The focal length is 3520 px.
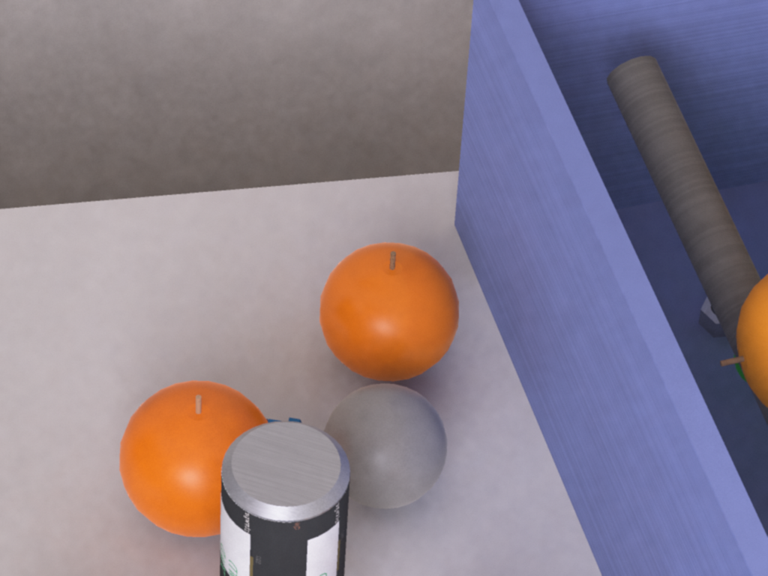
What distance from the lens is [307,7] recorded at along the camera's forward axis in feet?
6.46

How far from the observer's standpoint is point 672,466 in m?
1.45

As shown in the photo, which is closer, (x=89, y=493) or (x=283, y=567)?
(x=283, y=567)

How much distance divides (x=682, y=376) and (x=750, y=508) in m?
0.07

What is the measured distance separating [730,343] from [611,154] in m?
0.17

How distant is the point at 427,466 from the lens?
1574 millimetres

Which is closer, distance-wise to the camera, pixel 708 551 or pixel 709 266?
pixel 708 551

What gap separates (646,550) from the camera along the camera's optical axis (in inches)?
59.36

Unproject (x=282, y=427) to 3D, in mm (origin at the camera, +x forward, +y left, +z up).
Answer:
(1460, 42, -58)

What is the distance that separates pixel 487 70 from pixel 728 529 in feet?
1.01

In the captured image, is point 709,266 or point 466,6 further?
point 466,6

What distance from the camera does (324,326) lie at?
1.64 m

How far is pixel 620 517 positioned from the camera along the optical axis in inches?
60.53

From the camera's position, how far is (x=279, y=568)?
4.774ft

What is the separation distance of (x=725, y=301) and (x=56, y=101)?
1.834 ft

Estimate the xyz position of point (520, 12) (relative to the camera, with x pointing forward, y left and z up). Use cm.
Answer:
(158.3, -6.2, 12.4)

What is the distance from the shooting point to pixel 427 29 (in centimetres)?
199.7
